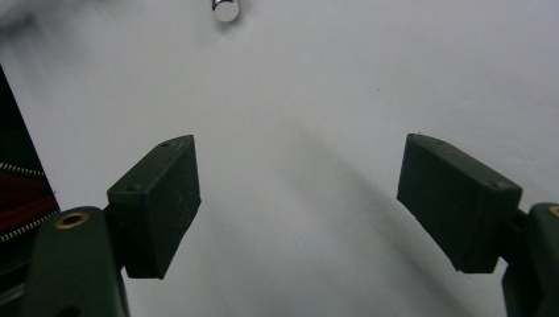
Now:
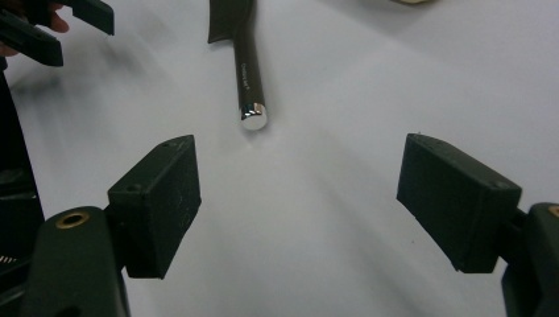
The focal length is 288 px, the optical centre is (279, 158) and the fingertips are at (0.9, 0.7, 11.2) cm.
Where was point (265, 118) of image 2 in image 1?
[237, 6]
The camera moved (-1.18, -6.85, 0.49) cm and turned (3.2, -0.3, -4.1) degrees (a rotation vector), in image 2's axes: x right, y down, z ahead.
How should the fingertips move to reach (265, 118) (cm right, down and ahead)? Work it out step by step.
Match in image 1: (237, 6)
Lens distortion: small
With the camera's turn undone = (237, 6) rotated by (-3.2, 0.3, 4.1) degrees = (250, 24)
Parallax in y = 24 - 118 = -94 px
Pixels from centre = 24 - 158 = -134 px
Depth = (focal length · move down - pixels from centre · move ahead) / parallax = (288 · (-6.85) - (-134) · 0.49) / (-94) = (-1972.8 - (-65.66)) / (-94) = -1907.14 / (-94) = 20.3 cm
Right of the camera = (x - centre x) · depth / focal length = (265 - 279) · 20.3 / 288 = -1.0 cm
Down from the camera = (y - centre y) · depth / focal length = (118 - 158) · 20.3 / 288 = -2.8 cm
Offset = (right, down, depth) - fingertips = (-1.0, -2.8, 20.3) - (0.9, 0.7, 11.2) = (-1.9, -3.5, 9.1) cm
Between the fingers? no
